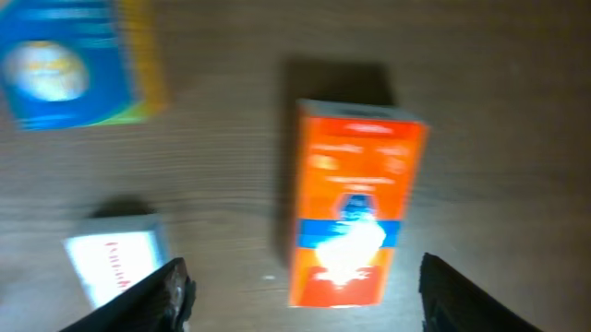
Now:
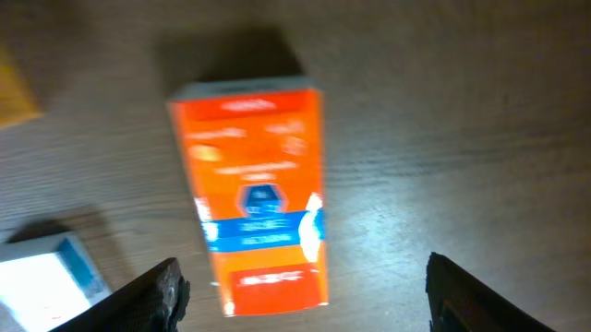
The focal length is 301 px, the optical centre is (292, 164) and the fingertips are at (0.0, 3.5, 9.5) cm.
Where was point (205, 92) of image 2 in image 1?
[332, 111]
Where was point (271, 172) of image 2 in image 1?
[371, 185]
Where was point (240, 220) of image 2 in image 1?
[331, 222]
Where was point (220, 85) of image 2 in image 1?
[340, 106]
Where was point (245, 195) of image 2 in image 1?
[344, 201]
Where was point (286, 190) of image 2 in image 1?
[379, 201]
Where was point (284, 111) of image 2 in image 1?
[396, 137]
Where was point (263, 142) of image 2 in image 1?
[372, 160]
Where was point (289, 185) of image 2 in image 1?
[382, 198]
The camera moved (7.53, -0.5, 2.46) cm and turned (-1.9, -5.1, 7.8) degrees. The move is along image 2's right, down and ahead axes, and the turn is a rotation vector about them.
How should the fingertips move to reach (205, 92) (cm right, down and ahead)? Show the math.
Match in image 1: (332, 111)
Lens distortion: small
With the camera's turn undone = (332, 111) rotated by (1.9, 5.1, -7.8) degrees = (351, 93)
Disparity in x = 351 - 205 = 146 px
Pixels from centre = 351 - 292 = 59 px
Depth = (focal length · move right - pixels from centre · move ahead) / disparity = (301 · 7.53 - 59 · 2.46) / 146 = (2266.53 - 145.14) / 146 = 2121.39 / 146 = 14.5 cm
Right of the camera = (x - centre x) · depth / focal length = (205 - 292) · 14.5 / 301 = -4.2 cm
Down from the camera = (y - centre y) · depth / focal length = (92 - 164) · 14.5 / 301 = -3.5 cm
Offset = (right, down, depth) - fingertips = (-4.2, -3.5, 14.5) - (0.0, 3.5, 9.5) = (-4.2, -7.0, 5.0) cm
Between the fingers? no
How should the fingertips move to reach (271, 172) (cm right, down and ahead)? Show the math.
Match in image 1: (371, 185)
Lens distortion: small
With the camera's turn undone = (371, 185) rotated by (1.9, 5.1, -7.8) degrees = (402, 162)
Disparity in x = 402 - 271 = 131 px
Pixels from centre = 402 - 292 = 110 px
Depth = (focal length · move right - pixels from centre · move ahead) / disparity = (301 · 7.53 - 110 · 2.46) / 131 = (2266.53 - 270.6) / 131 = 1995.93 / 131 = 15.2 cm
Right of the camera = (x - centre x) · depth / focal length = (271 - 292) · 15.2 / 301 = -1.1 cm
Down from the camera = (y - centre y) · depth / focal length = (172 - 164) · 15.2 / 301 = 0.4 cm
Offset = (right, down, depth) - fingertips = (-1.1, 0.4, 15.2) - (0.0, 3.5, 9.5) = (-1.1, -3.1, 5.7) cm
Between the fingers? no
